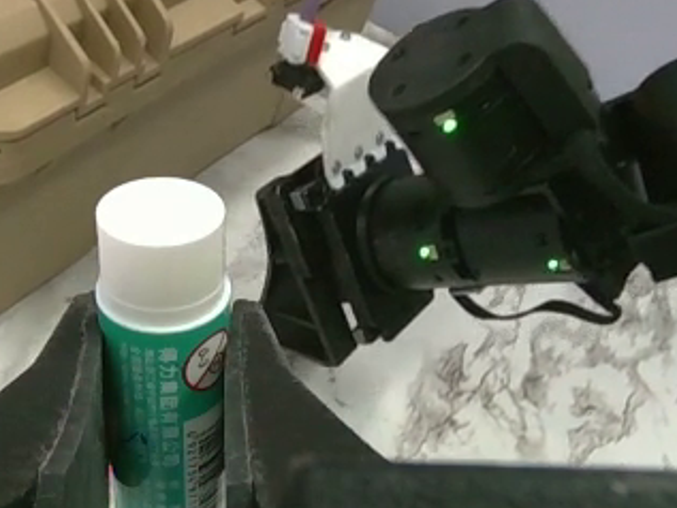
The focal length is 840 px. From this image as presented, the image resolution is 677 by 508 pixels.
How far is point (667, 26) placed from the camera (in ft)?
2.421

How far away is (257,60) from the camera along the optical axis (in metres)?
0.558

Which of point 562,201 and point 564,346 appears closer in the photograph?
point 562,201

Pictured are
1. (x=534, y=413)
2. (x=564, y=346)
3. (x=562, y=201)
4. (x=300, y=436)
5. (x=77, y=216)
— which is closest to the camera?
(x=300, y=436)

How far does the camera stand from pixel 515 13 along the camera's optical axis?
311 millimetres

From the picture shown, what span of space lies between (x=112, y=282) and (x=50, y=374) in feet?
0.051

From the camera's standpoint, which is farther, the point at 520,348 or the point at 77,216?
the point at 520,348

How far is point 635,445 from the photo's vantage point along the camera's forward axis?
0.582 m

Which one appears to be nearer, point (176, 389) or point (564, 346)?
point (176, 389)

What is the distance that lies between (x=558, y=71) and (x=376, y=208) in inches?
4.99

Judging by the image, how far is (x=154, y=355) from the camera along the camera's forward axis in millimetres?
117

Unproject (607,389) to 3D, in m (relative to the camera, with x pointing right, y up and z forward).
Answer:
(0.180, -0.091, 0.605)

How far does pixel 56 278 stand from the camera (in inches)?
20.20

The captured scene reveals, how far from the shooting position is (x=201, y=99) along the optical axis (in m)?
0.520

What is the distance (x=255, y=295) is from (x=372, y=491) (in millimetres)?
527

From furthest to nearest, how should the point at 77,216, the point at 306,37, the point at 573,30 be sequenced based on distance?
1. the point at 573,30
2. the point at 77,216
3. the point at 306,37

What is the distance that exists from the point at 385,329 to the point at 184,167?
0.220 metres

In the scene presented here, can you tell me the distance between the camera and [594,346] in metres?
0.630

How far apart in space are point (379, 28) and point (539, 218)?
1.739ft

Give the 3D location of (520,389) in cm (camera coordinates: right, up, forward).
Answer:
(11.7, -8.9, 58.1)

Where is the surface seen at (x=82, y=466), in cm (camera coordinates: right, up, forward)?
(-2.4, -2.0, 7.6)

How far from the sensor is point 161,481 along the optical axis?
0.131 metres

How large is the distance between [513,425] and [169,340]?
0.473 metres
